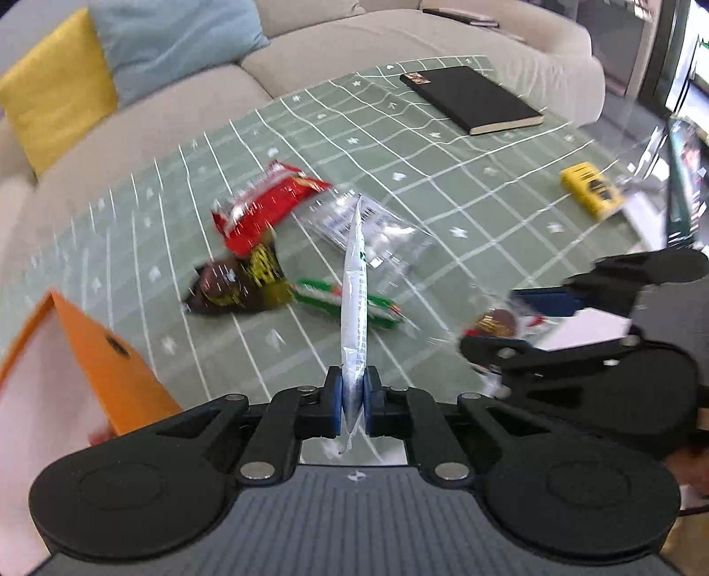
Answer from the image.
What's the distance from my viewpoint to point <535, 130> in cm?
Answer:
Point <535, 130> sits 37.1 cm from the camera.
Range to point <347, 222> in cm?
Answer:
In camera coordinates, point <347, 222> has a depth of 28.8 cm.
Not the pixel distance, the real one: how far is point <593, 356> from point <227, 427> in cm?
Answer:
The distance of point <593, 356> from point <227, 427> is about 12.9 cm.
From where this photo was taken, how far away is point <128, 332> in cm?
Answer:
The camera sees point <128, 332> at a depth of 27.6 cm.
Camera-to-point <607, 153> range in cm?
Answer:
In this image, the depth of point <607, 153> is roughly 34.4 cm.
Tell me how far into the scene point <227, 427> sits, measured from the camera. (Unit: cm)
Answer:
Point <227, 427> appears at a camera distance of 7.6 cm.
